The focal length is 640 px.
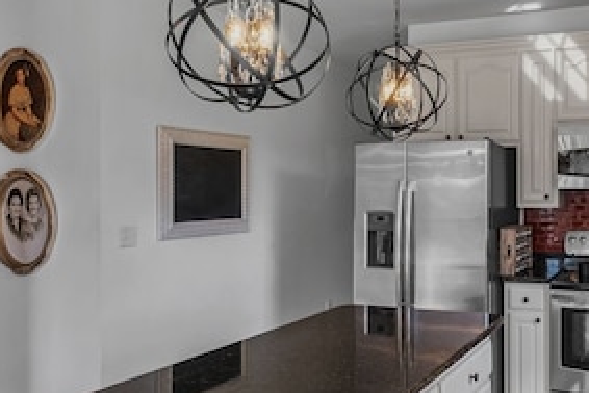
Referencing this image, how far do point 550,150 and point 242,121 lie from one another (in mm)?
2205

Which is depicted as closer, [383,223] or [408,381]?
[408,381]

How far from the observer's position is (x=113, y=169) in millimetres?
3868

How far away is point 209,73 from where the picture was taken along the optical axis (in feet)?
15.1

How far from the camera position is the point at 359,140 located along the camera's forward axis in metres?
6.46

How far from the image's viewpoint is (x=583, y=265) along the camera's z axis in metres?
3.94

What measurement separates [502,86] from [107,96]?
2400 mm

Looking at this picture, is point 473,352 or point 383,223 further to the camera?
point 383,223

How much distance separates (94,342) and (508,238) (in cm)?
244

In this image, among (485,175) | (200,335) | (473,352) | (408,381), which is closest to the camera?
(408,381)

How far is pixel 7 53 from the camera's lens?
13.8 feet

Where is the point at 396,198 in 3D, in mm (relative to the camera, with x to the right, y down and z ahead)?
(641, 13, 3905)

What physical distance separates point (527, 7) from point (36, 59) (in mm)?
3051

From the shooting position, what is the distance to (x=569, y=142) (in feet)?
12.4

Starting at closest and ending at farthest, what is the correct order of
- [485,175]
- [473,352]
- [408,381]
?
[408,381] < [473,352] < [485,175]

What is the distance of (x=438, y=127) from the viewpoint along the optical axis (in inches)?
169

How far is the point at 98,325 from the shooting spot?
3.80 meters

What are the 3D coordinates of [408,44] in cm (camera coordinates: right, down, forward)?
(89, -118, 485)

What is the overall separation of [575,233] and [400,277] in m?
1.27

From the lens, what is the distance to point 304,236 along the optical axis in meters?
5.49

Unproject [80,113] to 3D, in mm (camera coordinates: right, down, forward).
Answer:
(-1134, -463, 3889)

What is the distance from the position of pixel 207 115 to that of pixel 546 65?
2.28 m

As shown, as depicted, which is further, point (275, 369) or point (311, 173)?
point (311, 173)
